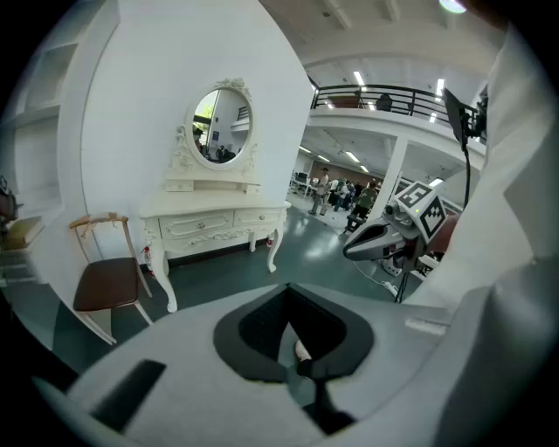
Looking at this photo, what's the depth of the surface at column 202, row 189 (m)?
0.87

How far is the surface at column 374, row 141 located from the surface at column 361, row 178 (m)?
2.72

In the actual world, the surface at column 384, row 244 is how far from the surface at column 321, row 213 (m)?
5.38

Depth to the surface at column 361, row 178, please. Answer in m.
5.56

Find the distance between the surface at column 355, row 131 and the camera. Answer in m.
2.83

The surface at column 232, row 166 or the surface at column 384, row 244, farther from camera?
surface at column 232, row 166

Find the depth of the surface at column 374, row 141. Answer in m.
3.06

